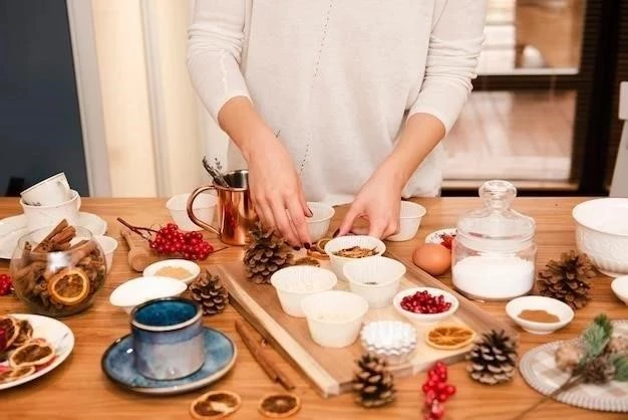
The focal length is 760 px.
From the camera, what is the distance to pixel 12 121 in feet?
8.57

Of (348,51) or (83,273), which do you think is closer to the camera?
(83,273)

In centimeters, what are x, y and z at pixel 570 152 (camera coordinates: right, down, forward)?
(131, -30, 389)

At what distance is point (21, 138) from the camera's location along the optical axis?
2645 millimetres

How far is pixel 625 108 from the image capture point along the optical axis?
2023mm

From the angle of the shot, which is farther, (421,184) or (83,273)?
(421,184)

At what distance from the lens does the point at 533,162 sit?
402cm

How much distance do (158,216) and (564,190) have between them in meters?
2.77

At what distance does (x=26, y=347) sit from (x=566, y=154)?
339cm

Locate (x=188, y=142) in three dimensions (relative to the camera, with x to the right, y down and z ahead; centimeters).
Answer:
(-56, -30, 336)

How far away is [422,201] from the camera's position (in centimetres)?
169

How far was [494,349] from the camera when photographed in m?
0.98

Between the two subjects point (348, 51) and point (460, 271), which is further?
point (348, 51)

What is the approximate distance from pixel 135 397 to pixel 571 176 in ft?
10.9

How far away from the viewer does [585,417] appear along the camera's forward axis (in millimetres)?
902

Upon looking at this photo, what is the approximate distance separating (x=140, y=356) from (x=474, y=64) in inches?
41.2

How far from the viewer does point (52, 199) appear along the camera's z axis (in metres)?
1.47

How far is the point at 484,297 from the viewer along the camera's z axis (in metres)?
1.20

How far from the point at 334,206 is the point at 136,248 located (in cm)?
48

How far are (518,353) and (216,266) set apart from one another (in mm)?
542

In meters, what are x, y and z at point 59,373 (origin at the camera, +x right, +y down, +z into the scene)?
(-0.34, 0.22, 1.02)

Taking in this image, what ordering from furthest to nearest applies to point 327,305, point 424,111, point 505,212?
point 424,111 > point 505,212 > point 327,305

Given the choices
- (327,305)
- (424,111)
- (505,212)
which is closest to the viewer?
(327,305)
